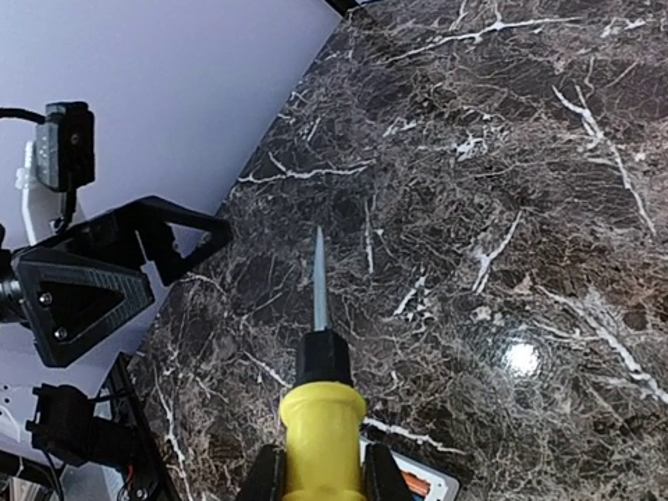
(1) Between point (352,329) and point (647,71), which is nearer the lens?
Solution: point (647,71)
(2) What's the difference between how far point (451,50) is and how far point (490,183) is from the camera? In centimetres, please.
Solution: 11.4
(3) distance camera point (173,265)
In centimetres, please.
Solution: 33.1
